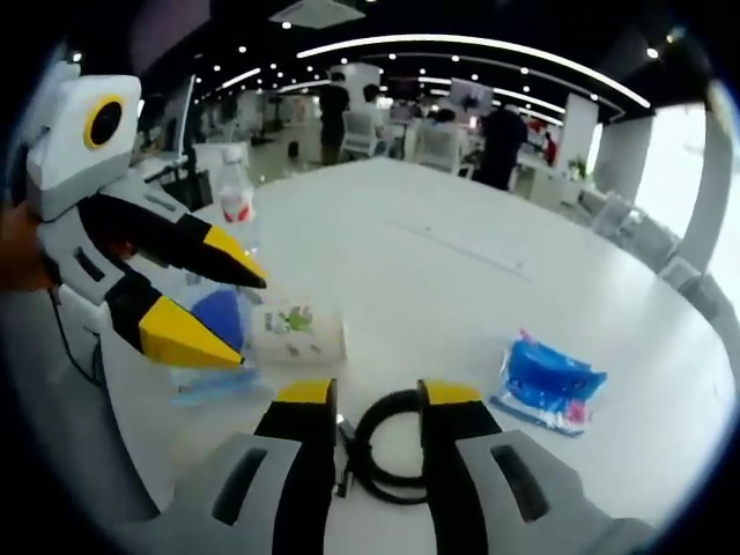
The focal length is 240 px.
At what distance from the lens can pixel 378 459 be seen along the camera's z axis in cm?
15.7

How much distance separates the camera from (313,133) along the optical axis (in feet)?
13.971

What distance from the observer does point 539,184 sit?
2274 mm

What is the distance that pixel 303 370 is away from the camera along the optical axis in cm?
22.0

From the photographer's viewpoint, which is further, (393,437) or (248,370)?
(248,370)

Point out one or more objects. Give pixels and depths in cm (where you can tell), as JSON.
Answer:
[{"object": "blue packet", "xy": [549, 382], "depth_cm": 19.4}, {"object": "white table", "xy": [463, 265], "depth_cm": 39.2}, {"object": "coiled black cable", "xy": [389, 454]}, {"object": "clear wrapper", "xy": [214, 383]}, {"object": "red label", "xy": [241, 213], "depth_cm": 31.7}]

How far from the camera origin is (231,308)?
0.860 feet

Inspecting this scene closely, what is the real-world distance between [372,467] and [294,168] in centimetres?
425.8

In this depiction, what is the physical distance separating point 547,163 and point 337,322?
228.14 inches

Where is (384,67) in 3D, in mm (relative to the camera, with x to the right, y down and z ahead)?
(193, -4443, 3937)

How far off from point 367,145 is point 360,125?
256 millimetres

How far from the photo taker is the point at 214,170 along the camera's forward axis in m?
1.548

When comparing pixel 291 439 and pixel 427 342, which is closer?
pixel 291 439

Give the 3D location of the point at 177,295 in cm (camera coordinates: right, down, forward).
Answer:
(-29.2, 3.3, 27.5)

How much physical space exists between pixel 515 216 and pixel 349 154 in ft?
8.639

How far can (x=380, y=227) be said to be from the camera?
0.479 m

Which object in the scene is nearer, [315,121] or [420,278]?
[420,278]

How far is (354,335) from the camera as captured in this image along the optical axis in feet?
0.863
